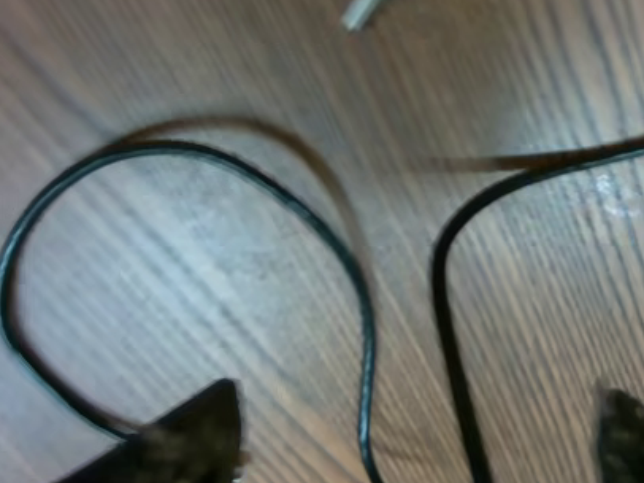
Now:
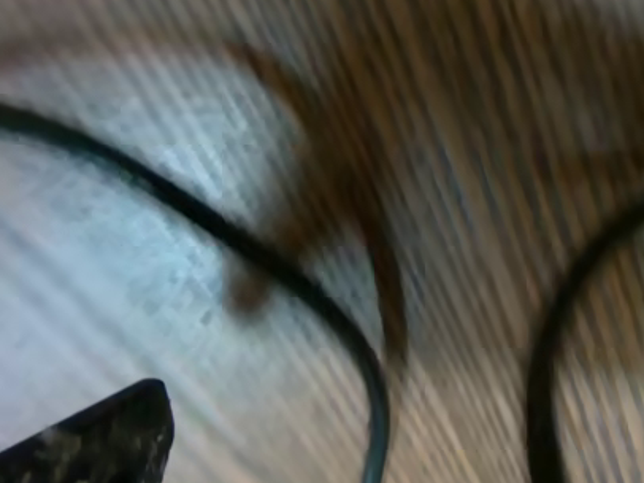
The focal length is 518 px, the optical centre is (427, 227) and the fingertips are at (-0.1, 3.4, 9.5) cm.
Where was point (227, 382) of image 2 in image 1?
[274, 318]
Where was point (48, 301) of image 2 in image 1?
[164, 271]
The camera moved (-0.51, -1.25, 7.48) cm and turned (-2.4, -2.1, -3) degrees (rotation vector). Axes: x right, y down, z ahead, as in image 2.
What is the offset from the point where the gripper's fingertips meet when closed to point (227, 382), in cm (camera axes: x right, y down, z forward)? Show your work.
Same point in image 1: (274, 318)
Lens distortion: small
With the camera's turn undone = (274, 318) rotated by (2.4, 2.1, 3) degrees = (291, 287)
Parallax in y = 287 − 382 = -95 px
Pixels from centre = 287 − 227 = 60 px
Depth = (focal length × move down − pixels from centre × move ahead) ÷ parallax = (518 × (-1.25) − 60 × 7.48) ÷ (-95) = (-647.5 − 448.8) ÷ (-95) = -1096.3 ÷ (-95) = 11.5 cm
Right of the camera = (x − centre x) × depth ÷ focal length = (227 − 427) × 11.5 ÷ 518 = -4.4 cm
Down from the camera = (y − centre y) × depth ÷ focal length = (382 − 227) × 11.5 ÷ 518 = 3.4 cm
Offset = (right, down, depth) − fingertips = (-4.4, 3.4, 11.5) − (-0.1, 3.4, 9.5) = (-4.3, 0.0, 2.0) cm
Between the fingers? no
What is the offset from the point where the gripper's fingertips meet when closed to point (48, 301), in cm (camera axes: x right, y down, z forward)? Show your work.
Same point in image 1: (164, 271)
Lens distortion: small
With the camera's turn undone = (164, 271) rotated by (2.4, 2.1, 3) degrees = (187, 236)
Parallax in x = 187 − 48 = 139 px
Pixels from centre = 187 − 427 = -240 px
Depth = (focal length × move right − pixels from centre × move ahead) ÷ parallax = (518 × (-0.51) − (-240) × 7.48) ÷ 139 = (-264.18 − (-1795.2)) ÷ 139 = 1531.02 ÷ 139 = 11.0 cm
Right of the camera = (x − centre x) × depth ÷ focal length = (48 − 427) × 11.0 ÷ 518 = -8.0 cm
Down from the camera = (y − centre y) × depth ÷ focal length = (301 − 227) × 11.0 ÷ 518 = 1.6 cm
Offset = (right, down, depth) − fingertips = (-8.0, 1.6, 11.0) − (-0.1, 3.4, 9.5) = (-7.9, -1.8, 1.5) cm
Between the fingers? no
